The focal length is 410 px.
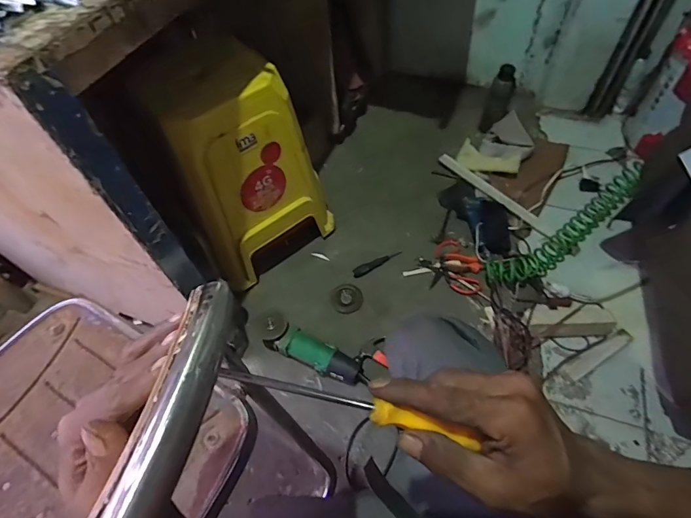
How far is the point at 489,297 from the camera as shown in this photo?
3.428ft

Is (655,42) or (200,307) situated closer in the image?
(200,307)

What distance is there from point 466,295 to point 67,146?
88.1cm

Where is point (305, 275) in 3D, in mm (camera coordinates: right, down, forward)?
(-106, 45, 1091)

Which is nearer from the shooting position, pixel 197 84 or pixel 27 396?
pixel 27 396

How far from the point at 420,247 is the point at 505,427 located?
0.900m

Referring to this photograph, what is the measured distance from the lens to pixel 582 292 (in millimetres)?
1053

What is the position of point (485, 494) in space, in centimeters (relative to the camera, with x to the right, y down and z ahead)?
(8.5, 14.2, 24.6)

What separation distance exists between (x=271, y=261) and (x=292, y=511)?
2.020 feet

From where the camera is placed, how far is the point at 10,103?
0.423m

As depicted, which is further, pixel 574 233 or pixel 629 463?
pixel 574 233

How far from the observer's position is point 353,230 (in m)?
1.175

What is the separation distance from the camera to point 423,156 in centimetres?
132.8

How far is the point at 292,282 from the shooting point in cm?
108.0

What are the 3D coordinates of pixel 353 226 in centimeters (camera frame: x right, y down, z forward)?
(2.4, -9.4, 118.1)

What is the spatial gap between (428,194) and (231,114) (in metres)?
0.666

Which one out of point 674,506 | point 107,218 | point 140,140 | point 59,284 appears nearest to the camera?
point 674,506

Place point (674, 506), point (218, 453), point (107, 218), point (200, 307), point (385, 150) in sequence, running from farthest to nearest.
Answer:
point (385, 150)
point (107, 218)
point (218, 453)
point (674, 506)
point (200, 307)

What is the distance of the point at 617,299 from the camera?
101.7 cm

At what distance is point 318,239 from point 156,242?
0.577m

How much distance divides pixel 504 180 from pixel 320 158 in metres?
0.580

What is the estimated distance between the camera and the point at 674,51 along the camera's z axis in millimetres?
1135

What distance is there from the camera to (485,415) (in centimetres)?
24.9
